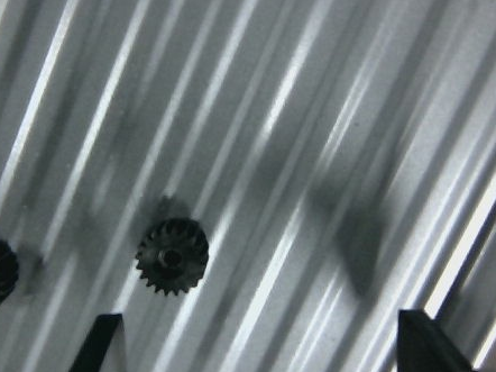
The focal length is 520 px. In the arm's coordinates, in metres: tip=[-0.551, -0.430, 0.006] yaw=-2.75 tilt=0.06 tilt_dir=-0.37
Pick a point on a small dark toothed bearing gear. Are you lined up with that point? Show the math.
Small dark toothed bearing gear: pixel (171, 255)
Spot straight below the gripper: (257, 319)
Offset right in the image ≈ -0.026 m
Offset up in the image ≈ 0.025 m
Image right, in the arm's axes = (cos(yaw), sin(yaw)) = (cos(-2.75), sin(-2.75)) = (-0.924, -0.382)
Image up, in the arm's axes = (-sin(yaw), cos(yaw)) = (0.382, -0.924)
Move = offset right · image right + offset up · image up = -0.026 · (-0.924, -0.382) + 0.025 · (0.382, -0.924) = (0.034, -0.013) m
Goal = tip + move = (-0.551, -0.430) + (0.034, -0.013) = (-0.517, -0.443) m
Length of the move = √(0.034² + (-0.013)²) = 0.036 m
Lined up (within 0.02 m)? 0.036 ≥ 0.02, so no
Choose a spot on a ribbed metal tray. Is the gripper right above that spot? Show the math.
Ribbed metal tray: pixel (313, 64)
Spot straight below the gripper: (257, 319)
Offset right in the image ≈ 0.018 m
Offset up in the image ≈ 0.081 m
Image right, in the arm's axes = (cos(yaw), sin(yaw)) = (cos(-2.75), sin(-2.75)) = (-0.924, -0.382)
Image up, in the arm's axes = (-sin(yaw), cos(yaw)) = (0.382, -0.924)
Move = offset right · image right + offset up · image up = 0.018 · (-0.924, -0.382) + 0.081 · (0.382, -0.924) = (0.014, -0.082) m
Goal = tip + move = (-0.551, -0.430) + (0.014, -0.082) = (-0.537, -0.512) m
Length of the move = √(0.014² + (-0.082)²) = 0.083 m
Lined up (within 0.02 m)? 0.083 ≥ 0.02, so no
